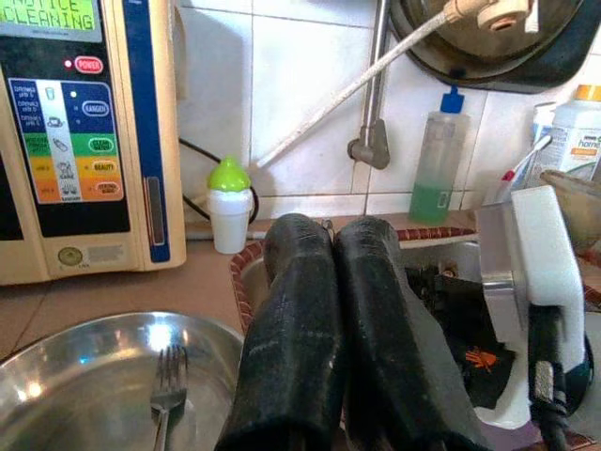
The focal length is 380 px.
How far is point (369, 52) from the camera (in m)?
0.523
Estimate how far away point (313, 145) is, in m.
0.546
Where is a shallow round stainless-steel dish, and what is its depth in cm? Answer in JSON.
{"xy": [84, 376], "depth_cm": 25.8}
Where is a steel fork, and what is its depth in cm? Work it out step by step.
Location: (169, 380)
Edge pixels: (151, 397), (186, 397)
Size in pixels = 186 - 151 = 35 px
Physical size ≈ 2.4 cm
Distance = focal length * physical size / size in pixels = 380 * 2.4 / 35 = 26.1 cm
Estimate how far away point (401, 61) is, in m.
0.547
